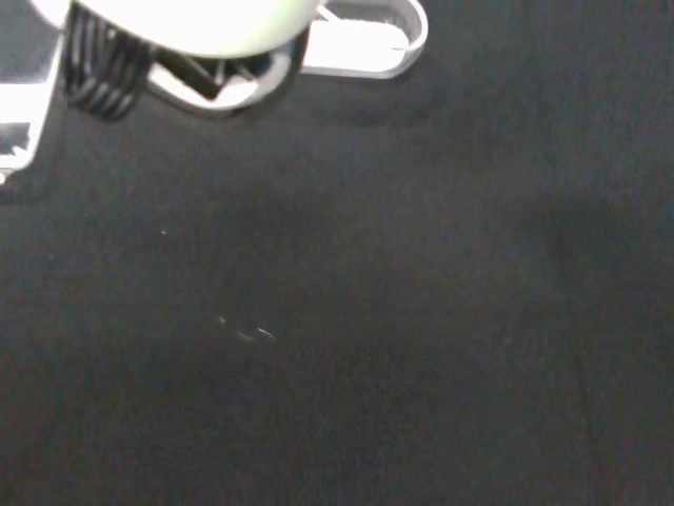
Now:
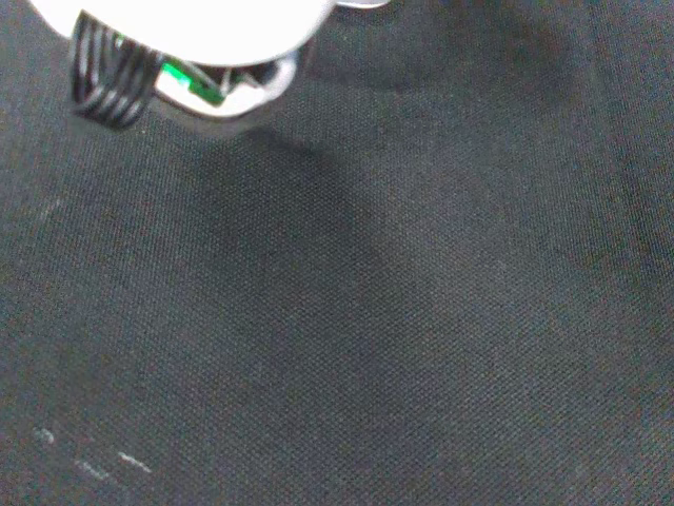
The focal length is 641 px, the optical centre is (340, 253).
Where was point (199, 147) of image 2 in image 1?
[280, 164]
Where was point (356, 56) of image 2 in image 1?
[374, 102]
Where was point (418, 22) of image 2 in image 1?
[414, 76]
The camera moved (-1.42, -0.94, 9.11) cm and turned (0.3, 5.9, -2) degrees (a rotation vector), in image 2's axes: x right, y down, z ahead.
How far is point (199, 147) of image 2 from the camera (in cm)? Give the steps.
Same point in image 1: (280, 164)
Lens distortion: small
Without the rotation = (280, 164) rotated by (-0.3, -5.9, 2) degrees = (216, 163)
Parallax in x = 216 - 199 = 17 px
Pixels from centre = 216 - 340 = -124 px
Depth = (focal length * move right - pixels from centre * move ahead) / parallax = (641 * (-1.42) - (-124) * 9.11) / 17 = (-910.22 - (-1129.64)) / 17 = 219.42 / 17 = 12.9 cm
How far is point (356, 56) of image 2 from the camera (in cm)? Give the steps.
Same point in image 1: (374, 102)
Lens distortion: small
Without the rotation = (374, 102) rotated by (-0.3, -5.9, 2) degrees = (313, 106)
Parallax in y = 106 - 56 = 50 px
Pixels from centre = 106 - 253 = -147 px
Depth = (focal length * move down - pixels from centre * move ahead) / parallax = (641 * (-0.94) - (-147) * 9.11) / 50 = (-602.54 - (-1339.17)) / 50 = 736.63 / 50 = 14.7 cm
